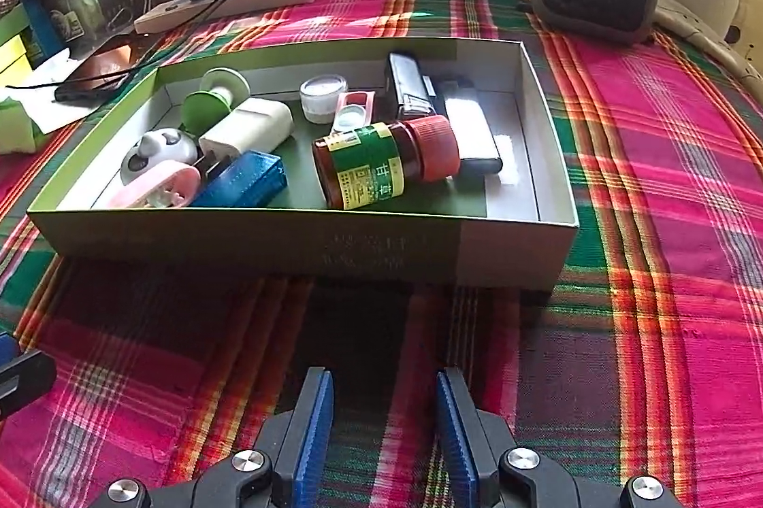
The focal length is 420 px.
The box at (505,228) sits 4.8 inches from the camera.
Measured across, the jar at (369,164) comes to 1.2 inches.
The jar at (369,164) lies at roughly 6.0 inches from the camera.
